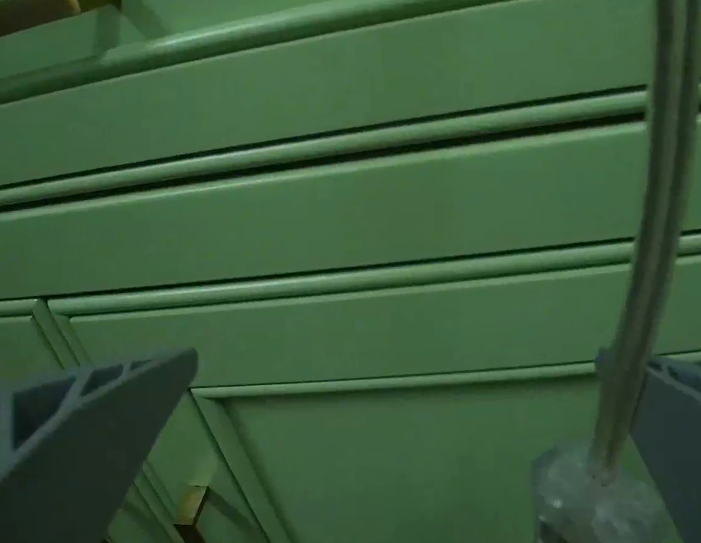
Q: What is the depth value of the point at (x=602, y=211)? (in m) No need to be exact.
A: It's about 0.18 metres away.
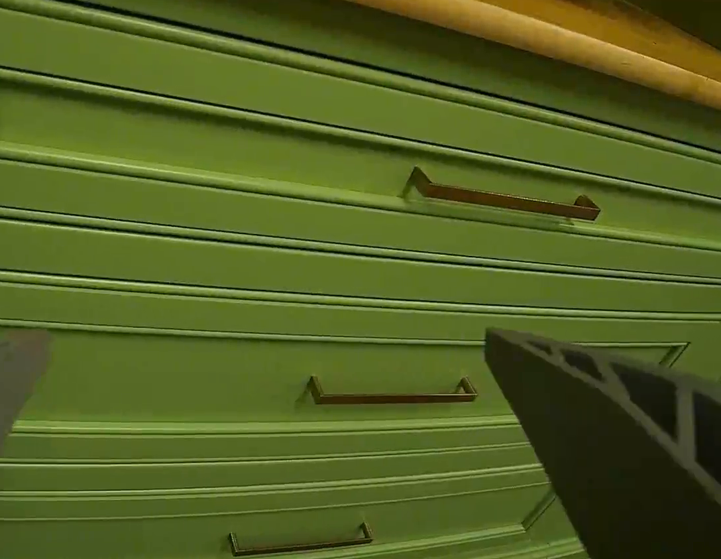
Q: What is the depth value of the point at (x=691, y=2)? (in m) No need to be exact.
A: It's about 0.78 metres away.
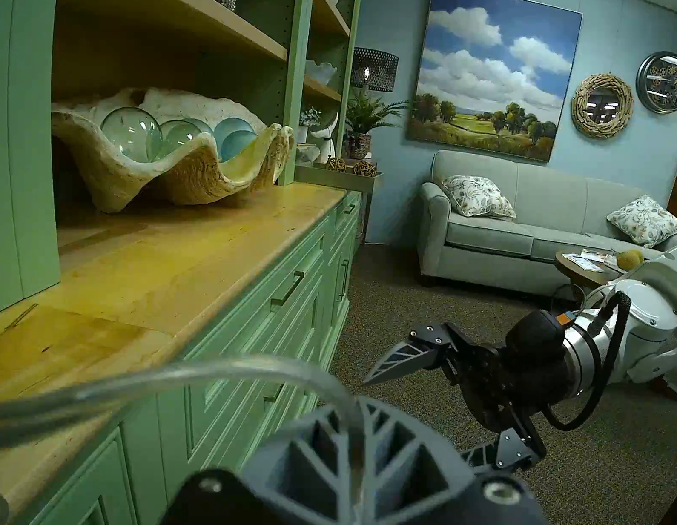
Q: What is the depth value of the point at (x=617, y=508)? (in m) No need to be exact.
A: It's about 1.09 metres away.
